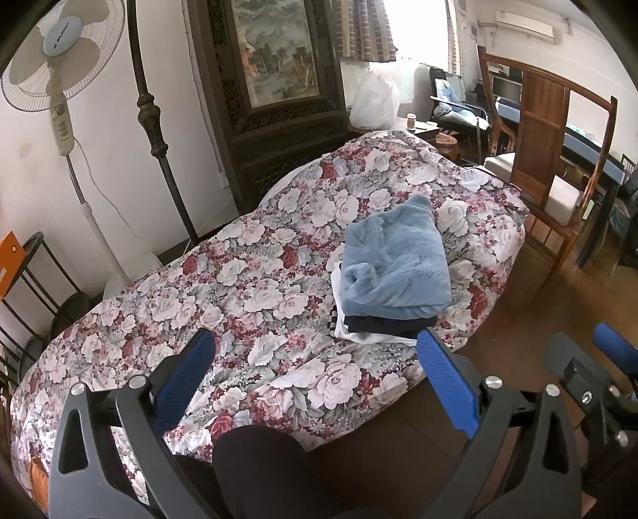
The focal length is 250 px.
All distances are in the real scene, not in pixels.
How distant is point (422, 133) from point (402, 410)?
1322 mm

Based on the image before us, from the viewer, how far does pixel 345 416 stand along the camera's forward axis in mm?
366

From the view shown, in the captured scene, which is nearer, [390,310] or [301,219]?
[390,310]

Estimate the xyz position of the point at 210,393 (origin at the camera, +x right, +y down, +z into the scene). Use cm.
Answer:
(-23.2, 29.8, 44.9)

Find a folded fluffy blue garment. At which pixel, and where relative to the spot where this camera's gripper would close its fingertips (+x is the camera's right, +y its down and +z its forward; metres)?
(395, 268), offset (0.130, -0.023, 0.245)

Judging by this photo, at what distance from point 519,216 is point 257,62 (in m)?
1.056

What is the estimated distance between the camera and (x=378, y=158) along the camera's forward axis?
0.687m

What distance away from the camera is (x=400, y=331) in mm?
395

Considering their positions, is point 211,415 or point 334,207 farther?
point 334,207

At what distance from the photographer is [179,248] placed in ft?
3.506

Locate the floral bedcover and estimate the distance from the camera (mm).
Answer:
(223, 296), 664 mm

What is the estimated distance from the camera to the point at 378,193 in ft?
2.195

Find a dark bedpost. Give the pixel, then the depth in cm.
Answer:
(156,120), 59.0 cm

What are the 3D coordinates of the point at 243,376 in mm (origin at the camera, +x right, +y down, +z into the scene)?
(-156, 254, 474)

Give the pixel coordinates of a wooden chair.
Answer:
[554,168]

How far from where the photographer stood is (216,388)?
0.460 metres

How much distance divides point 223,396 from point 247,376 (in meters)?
0.072

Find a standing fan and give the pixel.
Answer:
[60,72]

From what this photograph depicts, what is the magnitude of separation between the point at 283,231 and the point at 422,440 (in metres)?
0.855

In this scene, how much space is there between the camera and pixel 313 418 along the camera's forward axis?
0.362m

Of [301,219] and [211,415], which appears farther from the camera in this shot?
[301,219]

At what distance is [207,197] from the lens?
1.121 metres
